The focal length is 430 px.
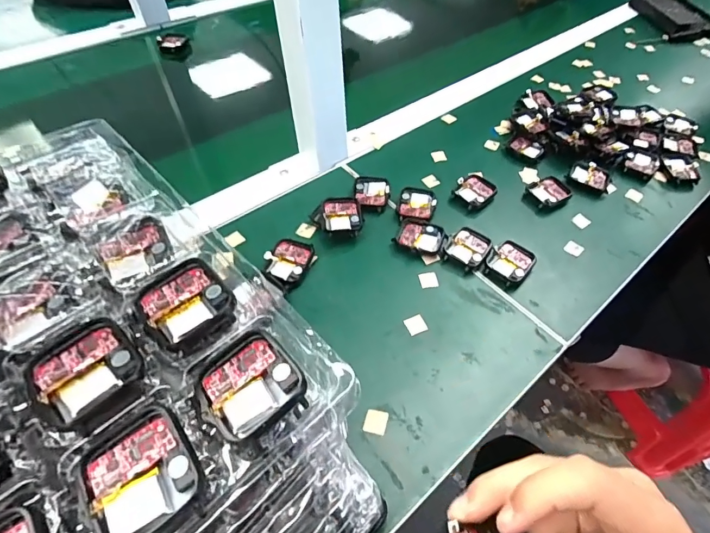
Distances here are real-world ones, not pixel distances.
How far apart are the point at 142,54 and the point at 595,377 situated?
3.558 feet

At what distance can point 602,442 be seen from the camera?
3.173 ft

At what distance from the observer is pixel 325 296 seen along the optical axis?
0.38 m

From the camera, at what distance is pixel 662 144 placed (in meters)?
0.48

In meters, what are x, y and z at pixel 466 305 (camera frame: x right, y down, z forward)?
(0.098, 0.034, 0.360)

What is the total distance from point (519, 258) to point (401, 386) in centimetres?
16.3

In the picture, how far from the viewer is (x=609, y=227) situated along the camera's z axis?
1.351 feet

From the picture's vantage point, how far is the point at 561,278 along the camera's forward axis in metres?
0.38

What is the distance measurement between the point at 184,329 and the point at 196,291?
0.02 meters

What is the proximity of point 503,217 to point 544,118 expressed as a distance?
170mm

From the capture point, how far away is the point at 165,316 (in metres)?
0.21

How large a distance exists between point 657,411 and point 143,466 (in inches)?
49.89

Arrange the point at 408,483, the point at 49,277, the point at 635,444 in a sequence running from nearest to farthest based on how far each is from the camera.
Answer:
the point at 49,277, the point at 408,483, the point at 635,444

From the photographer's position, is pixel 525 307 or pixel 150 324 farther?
pixel 525 307

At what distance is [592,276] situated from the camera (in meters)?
0.38

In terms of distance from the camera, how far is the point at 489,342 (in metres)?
0.34

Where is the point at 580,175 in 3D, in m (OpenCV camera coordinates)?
(0.251, -0.100, 0.448)

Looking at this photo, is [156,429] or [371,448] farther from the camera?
[371,448]

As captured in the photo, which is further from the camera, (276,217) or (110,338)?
(276,217)

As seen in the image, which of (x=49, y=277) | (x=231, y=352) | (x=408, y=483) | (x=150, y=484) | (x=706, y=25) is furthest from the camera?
(x=706, y=25)

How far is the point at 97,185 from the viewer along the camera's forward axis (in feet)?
0.95

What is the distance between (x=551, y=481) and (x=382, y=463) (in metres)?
0.14

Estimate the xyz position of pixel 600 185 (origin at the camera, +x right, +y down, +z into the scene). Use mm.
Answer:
(270, -89, 442)
